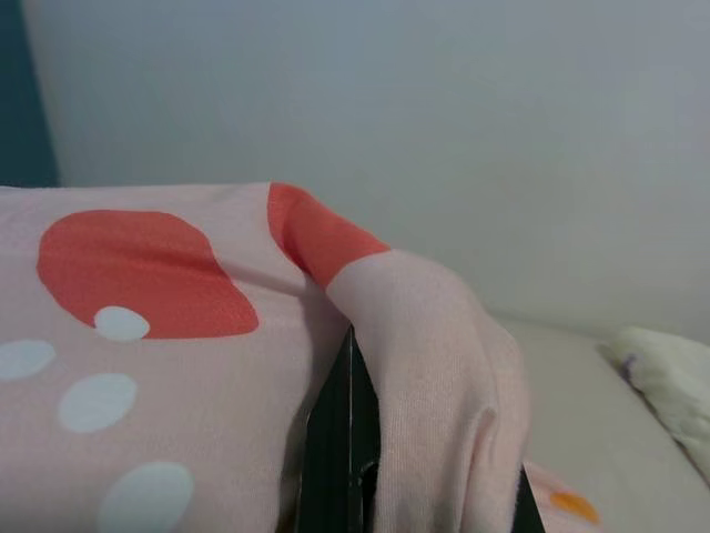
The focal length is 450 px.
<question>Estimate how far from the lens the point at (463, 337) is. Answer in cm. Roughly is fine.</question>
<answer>The depth is 8 centimetres.</answer>
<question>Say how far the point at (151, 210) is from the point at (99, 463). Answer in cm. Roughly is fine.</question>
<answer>I'd say 7 centimetres.</answer>
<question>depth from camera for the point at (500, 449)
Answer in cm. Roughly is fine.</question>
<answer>The depth is 7 centimetres.</answer>
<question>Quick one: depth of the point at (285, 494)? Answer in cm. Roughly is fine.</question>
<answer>Somewhere near 7 centimetres.</answer>
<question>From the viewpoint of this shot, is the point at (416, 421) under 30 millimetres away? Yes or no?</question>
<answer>no</answer>
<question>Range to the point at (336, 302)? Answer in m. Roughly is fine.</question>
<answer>The point at (336, 302) sits about 0.10 metres away.</answer>
